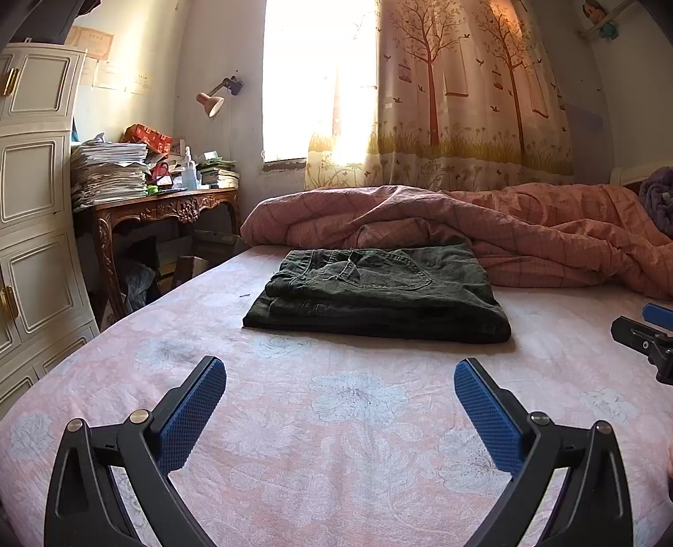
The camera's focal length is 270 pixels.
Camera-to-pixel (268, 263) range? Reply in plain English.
Close to 62.5 cm.
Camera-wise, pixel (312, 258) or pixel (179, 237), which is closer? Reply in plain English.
Pixel (312, 258) is the nearer one.
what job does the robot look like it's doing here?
It looks like it's folding a pair of dark trousers on a bed.
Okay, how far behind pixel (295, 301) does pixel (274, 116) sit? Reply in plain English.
Depth difference is 93.1 cm.
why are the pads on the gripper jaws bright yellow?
They aren't yellow, the pads on the jaws are blue.
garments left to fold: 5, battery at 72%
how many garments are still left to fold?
5 garments
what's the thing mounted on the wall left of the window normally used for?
It's a lamp, used to light up the area around it.
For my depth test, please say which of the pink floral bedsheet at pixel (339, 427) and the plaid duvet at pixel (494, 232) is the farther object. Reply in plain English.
It would be the plaid duvet.
